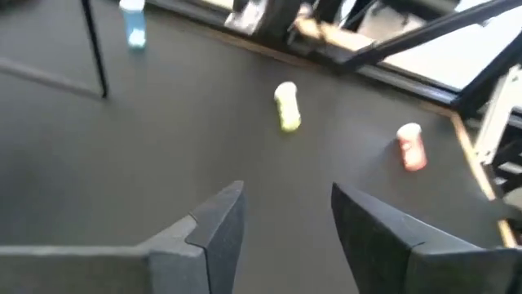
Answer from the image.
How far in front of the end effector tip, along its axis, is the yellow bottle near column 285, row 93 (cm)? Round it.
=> 26 cm ahead.
